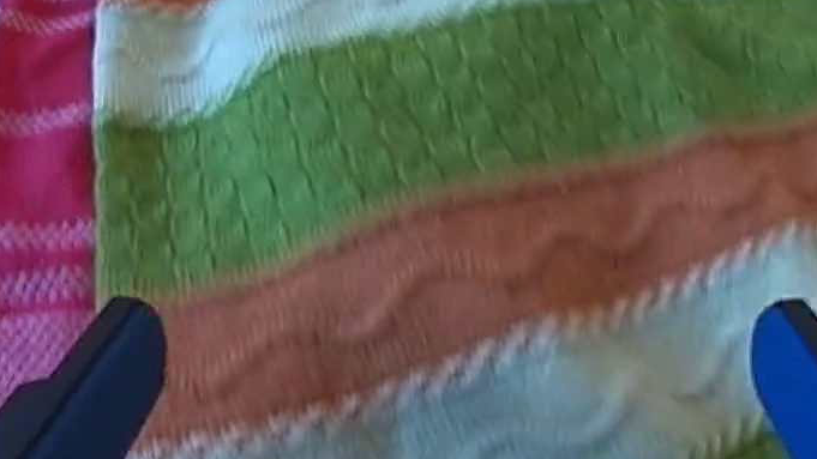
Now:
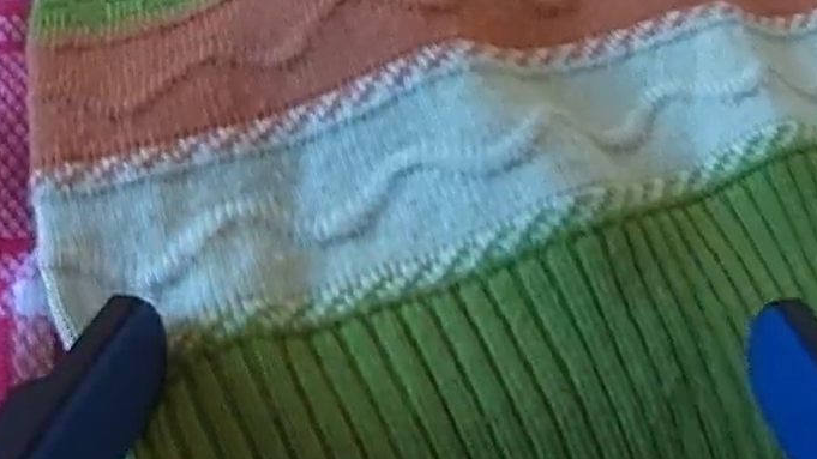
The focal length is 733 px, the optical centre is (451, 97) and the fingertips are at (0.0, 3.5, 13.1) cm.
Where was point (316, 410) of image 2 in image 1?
out of view
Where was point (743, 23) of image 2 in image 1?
[811, 240]
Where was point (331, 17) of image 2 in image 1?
[414, 293]
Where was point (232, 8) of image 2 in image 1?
[308, 278]
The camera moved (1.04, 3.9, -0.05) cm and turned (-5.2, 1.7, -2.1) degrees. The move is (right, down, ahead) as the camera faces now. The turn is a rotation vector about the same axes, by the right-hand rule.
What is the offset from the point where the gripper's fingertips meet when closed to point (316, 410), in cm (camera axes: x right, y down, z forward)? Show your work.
In image 1: out of view, so can't triangulate
Depth ≈ 10.3 cm
Right of the camera ≈ -2.1 cm
Down from the camera ≈ 4.8 cm
Offset = (right, down, depth) - fingertips = (-2.1, 4.8, 10.3) - (0.0, 3.5, 13.1) = (-2.1, 1.3, -2.8) cm
Would the fingertips close on that exact spot? maybe
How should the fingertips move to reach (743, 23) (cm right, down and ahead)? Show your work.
In image 1: (811, 240)
Lens distortion: too large to triangulate
Depth ≈ 15.7 cm
Right of the camera ≈ 6.6 cm
Down from the camera ≈ -1.7 cm
Offset = (right, down, depth) - fingertips = (6.6, -1.7, 15.7) - (0.0, 3.5, 13.1) = (6.6, -5.2, 2.6) cm
Would the fingertips close on that exact spot? no
